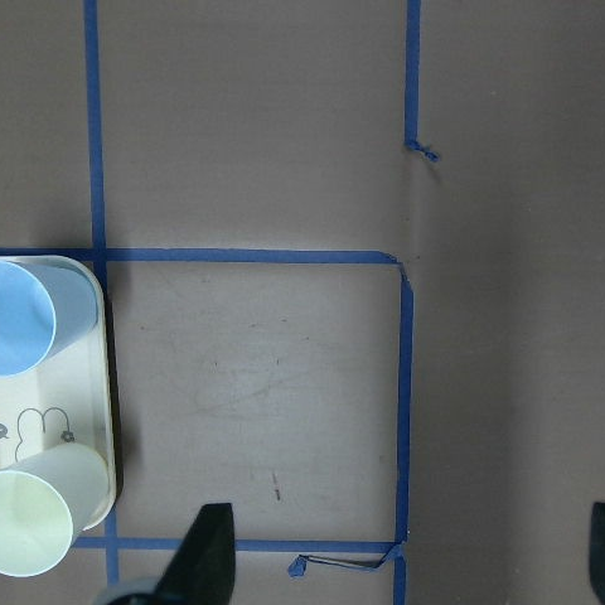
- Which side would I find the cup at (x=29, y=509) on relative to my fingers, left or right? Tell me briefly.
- Compared with the jaws, the cup at (x=29, y=509) is off to the left.
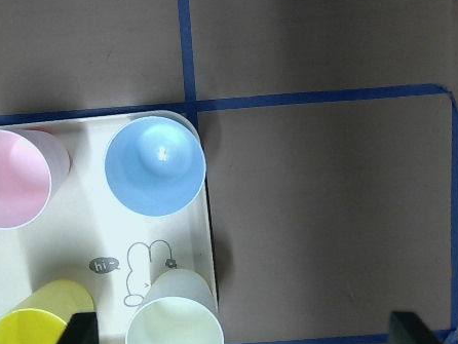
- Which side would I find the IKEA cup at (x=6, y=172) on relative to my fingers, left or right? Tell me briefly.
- Compared with the jaws, the IKEA cup at (x=6, y=172) is off to the left.
